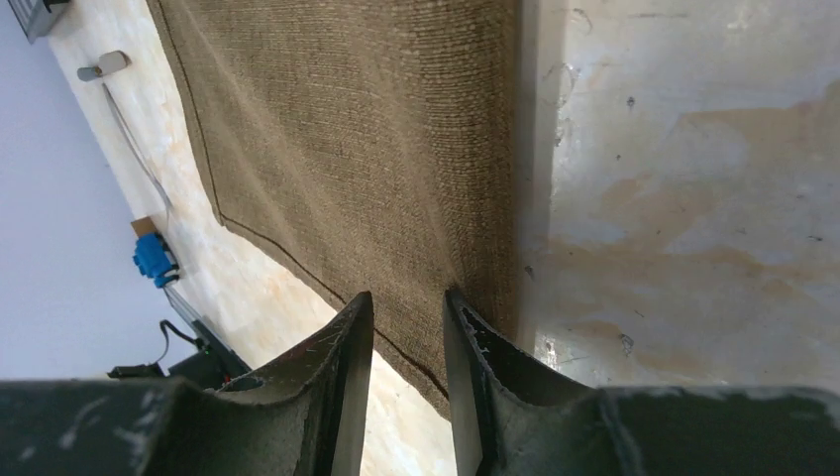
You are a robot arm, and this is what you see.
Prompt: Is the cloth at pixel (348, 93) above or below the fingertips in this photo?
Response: The cloth at pixel (348, 93) appears above the fingertips in the photo.

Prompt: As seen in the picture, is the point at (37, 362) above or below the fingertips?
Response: In the picture, the point at (37, 362) is below the fingertips.

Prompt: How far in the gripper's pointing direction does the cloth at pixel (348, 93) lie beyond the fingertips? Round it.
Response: I'd say 5 centimetres.

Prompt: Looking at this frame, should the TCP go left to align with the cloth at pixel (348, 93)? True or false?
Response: true

